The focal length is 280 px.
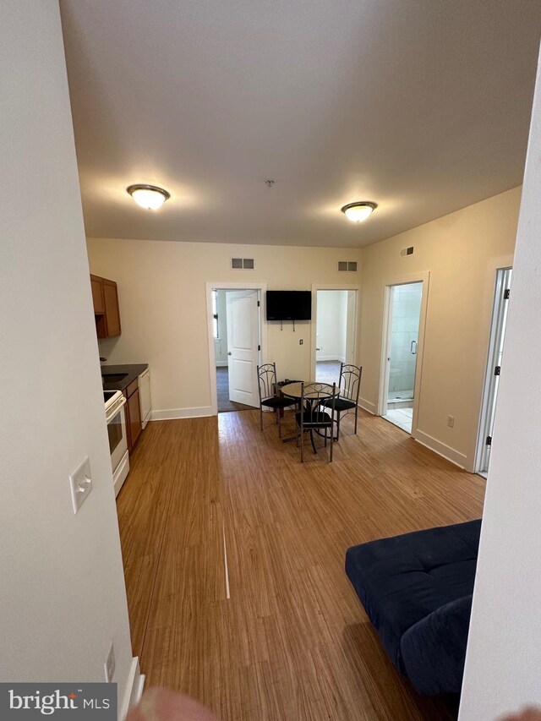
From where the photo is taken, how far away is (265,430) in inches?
159

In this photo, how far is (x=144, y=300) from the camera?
410 centimetres

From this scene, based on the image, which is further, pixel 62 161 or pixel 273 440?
pixel 273 440

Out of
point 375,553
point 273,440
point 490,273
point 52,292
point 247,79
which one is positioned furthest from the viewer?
point 273,440

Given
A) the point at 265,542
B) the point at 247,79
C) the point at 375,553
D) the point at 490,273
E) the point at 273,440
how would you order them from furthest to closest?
the point at 273,440 > the point at 490,273 > the point at 265,542 > the point at 375,553 > the point at 247,79

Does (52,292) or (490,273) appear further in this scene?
(490,273)

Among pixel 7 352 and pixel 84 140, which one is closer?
pixel 7 352

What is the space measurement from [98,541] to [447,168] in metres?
2.99

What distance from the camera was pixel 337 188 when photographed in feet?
7.61

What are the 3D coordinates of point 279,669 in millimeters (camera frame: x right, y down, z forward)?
(42, 1481, 1321)

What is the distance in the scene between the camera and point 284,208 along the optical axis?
278 centimetres

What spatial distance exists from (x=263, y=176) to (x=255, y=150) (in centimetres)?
33

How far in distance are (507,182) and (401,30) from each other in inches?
72.5

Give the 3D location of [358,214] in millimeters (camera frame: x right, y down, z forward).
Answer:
(856, -1417, 2674)

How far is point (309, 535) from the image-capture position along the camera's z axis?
2119 mm

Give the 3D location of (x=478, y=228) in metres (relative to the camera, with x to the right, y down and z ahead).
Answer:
(2.02, -1.28, 2.69)

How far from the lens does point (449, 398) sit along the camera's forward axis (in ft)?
10.3

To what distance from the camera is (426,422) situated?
11.4 feet

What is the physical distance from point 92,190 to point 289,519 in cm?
321

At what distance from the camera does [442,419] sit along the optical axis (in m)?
3.23

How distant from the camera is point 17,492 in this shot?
1.98ft

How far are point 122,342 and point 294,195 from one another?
3.20m

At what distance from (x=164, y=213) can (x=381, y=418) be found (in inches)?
161
